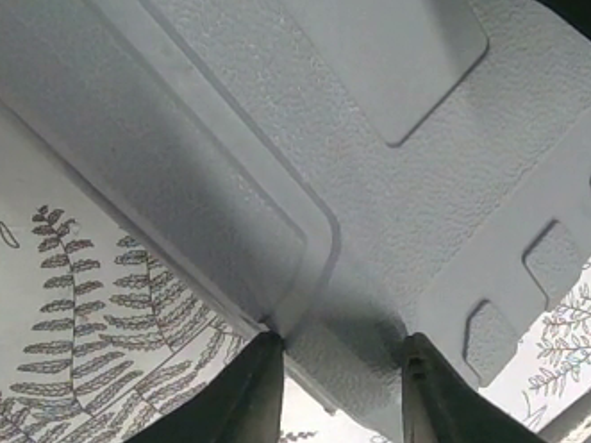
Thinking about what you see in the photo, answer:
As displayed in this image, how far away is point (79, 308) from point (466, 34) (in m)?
0.107

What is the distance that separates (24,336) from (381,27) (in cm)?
10.6

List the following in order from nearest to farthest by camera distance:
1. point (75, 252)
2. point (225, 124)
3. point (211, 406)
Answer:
point (211, 406)
point (225, 124)
point (75, 252)

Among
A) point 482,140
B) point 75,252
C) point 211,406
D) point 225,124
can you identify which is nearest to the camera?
point 211,406

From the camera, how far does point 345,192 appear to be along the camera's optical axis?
0.436 ft

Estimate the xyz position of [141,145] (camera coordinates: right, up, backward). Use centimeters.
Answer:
(-2.5, 1.2, -11.8)

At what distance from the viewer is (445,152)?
0.139m

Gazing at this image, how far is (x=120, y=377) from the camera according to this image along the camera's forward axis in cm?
17.5

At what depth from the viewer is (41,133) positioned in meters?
0.113

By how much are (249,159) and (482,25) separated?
54mm

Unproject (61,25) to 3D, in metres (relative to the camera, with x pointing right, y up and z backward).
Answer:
(-0.035, 0.029, -0.109)

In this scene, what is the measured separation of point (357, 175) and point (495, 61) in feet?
0.122

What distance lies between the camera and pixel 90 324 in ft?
0.555

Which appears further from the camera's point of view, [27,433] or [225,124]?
[27,433]

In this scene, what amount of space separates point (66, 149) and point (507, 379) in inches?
6.72

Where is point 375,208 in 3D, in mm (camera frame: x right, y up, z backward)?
(16, 3, -136)

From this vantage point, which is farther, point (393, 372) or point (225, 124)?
point (393, 372)

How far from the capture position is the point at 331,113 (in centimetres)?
12.8

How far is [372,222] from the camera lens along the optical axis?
0.136 metres

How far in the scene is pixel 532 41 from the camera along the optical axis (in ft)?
0.462

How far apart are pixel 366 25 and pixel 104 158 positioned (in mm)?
52

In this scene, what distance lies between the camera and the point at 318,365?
14.3cm
